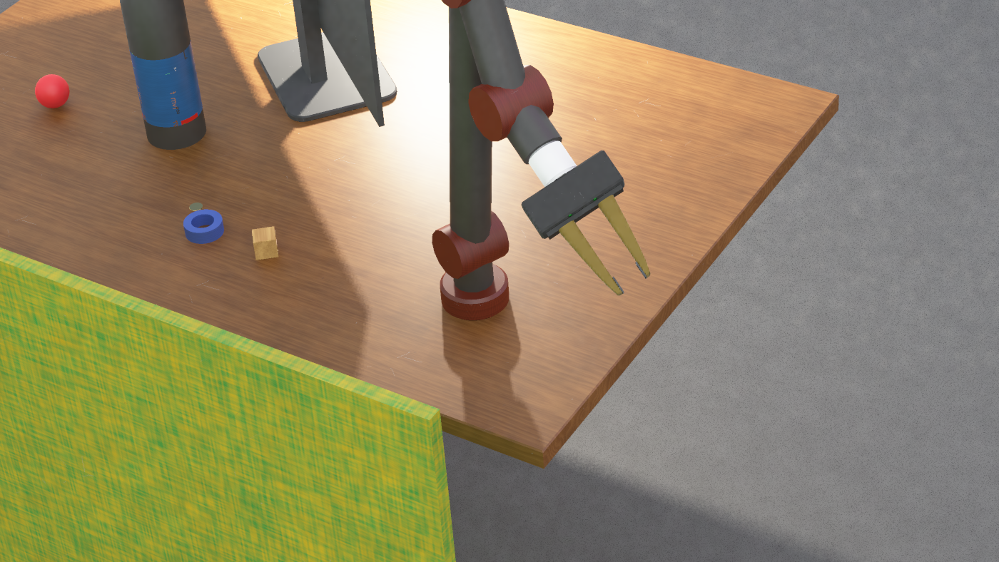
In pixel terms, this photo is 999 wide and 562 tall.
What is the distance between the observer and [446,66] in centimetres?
319.9

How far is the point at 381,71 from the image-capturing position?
3181 mm

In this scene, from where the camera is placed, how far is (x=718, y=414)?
12.057 ft

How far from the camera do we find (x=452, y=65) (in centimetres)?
247.2

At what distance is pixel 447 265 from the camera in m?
2.687

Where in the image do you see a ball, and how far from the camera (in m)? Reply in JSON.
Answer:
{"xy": [52, 91], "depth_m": 3.140}

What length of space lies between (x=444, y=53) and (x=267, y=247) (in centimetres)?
54.8

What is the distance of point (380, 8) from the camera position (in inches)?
131.67

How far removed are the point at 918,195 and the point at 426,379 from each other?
1788 mm

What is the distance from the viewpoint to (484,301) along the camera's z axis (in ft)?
8.849

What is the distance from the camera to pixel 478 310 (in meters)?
2.703

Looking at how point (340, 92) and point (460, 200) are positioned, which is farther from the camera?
point (340, 92)

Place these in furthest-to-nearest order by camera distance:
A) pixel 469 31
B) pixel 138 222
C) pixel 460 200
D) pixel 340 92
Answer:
pixel 340 92, pixel 138 222, pixel 460 200, pixel 469 31

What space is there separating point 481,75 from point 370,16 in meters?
0.422

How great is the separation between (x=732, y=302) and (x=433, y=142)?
105.0cm

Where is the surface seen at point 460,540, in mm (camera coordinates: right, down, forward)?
(-64, 431, 3472)

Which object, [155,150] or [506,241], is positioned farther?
[155,150]

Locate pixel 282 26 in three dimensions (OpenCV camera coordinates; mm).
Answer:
(-344, -403, 3320)
